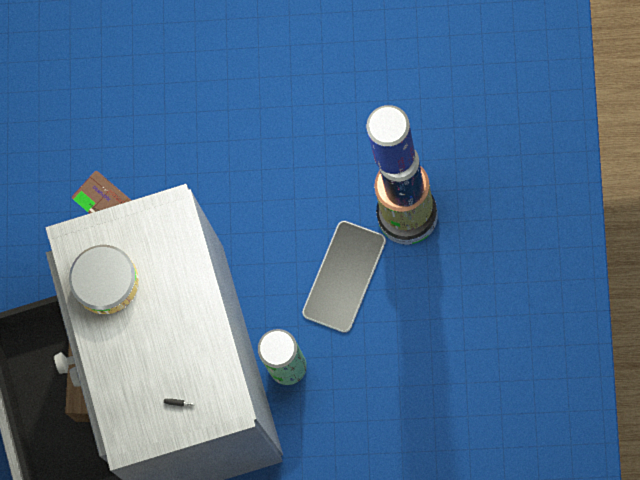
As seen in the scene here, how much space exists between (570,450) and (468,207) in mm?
372

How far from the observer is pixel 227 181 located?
3.133 m

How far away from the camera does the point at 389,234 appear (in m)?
3.058

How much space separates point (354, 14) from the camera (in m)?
3.177

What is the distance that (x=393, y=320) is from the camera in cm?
305.9

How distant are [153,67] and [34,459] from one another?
0.596 meters

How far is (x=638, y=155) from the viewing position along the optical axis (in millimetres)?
4017

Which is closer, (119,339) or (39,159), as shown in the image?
(119,339)

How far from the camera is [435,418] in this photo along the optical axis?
3020 millimetres

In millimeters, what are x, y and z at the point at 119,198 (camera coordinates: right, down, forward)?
(-288, -60, 3141)

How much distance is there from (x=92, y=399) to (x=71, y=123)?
561mm

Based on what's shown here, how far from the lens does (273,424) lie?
302.1 centimetres

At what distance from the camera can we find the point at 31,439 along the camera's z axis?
3.047 metres

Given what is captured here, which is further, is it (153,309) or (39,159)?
(39,159)

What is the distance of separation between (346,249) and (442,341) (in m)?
0.188

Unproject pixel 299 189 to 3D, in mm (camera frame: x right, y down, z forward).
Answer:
(-29, -72, 3120)
